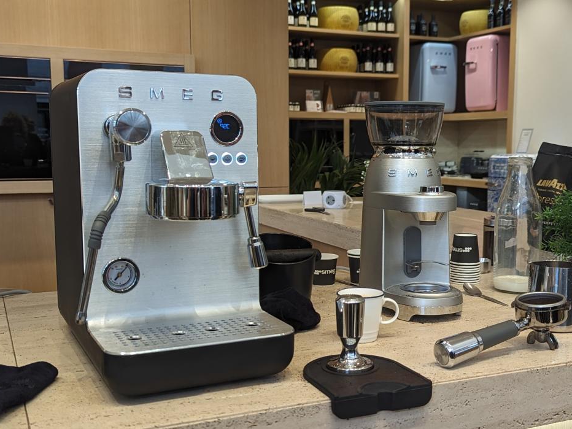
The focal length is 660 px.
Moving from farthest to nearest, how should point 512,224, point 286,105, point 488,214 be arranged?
point 286,105
point 488,214
point 512,224

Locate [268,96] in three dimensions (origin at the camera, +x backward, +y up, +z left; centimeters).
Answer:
(-374, 67, 10)

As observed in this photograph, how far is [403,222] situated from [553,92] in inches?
153

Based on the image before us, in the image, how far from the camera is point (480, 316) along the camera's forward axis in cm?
116

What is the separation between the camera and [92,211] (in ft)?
2.80

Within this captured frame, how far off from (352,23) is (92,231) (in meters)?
4.43

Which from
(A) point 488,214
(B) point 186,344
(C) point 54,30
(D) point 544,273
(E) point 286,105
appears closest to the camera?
(B) point 186,344

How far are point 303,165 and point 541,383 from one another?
3.21 metres

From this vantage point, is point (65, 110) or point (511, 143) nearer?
point (65, 110)

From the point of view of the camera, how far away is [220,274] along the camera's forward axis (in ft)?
3.06

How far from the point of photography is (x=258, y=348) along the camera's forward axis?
32.2 inches

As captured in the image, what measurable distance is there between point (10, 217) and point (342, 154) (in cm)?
215

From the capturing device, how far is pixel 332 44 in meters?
5.32

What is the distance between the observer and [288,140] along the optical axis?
392 centimetres

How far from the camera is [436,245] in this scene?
1197 millimetres

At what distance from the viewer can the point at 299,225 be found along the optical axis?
266 centimetres

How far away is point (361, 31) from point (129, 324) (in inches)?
176

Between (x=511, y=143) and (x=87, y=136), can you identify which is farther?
(x=511, y=143)

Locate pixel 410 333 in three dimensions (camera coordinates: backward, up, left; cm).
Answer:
(-107, -19, -20)

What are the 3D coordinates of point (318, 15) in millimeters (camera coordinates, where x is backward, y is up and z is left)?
(-5018, 1509, -244)

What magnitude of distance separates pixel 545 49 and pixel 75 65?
3243 mm

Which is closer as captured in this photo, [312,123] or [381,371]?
[381,371]

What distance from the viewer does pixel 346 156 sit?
15.9 feet
